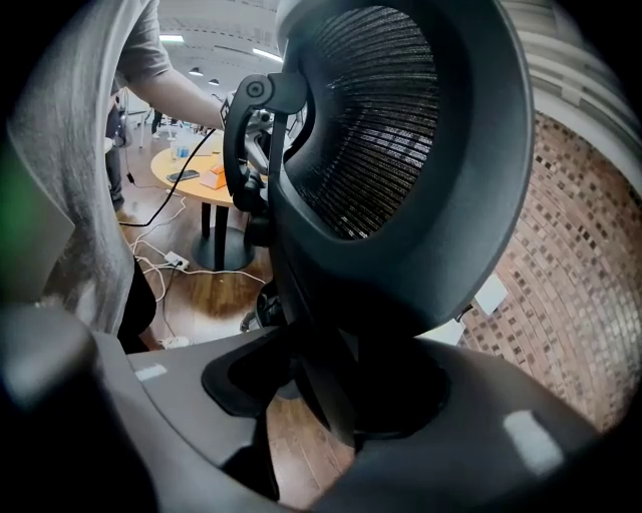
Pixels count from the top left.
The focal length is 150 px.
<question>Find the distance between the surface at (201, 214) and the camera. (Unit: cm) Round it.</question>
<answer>Close to 131 cm.</answer>
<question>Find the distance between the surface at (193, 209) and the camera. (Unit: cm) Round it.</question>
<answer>Close to 130 cm.</answer>
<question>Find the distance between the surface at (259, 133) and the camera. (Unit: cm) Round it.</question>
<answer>Close to 25 cm.</answer>
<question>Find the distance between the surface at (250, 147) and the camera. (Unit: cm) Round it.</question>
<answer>Close to 24 cm.</answer>
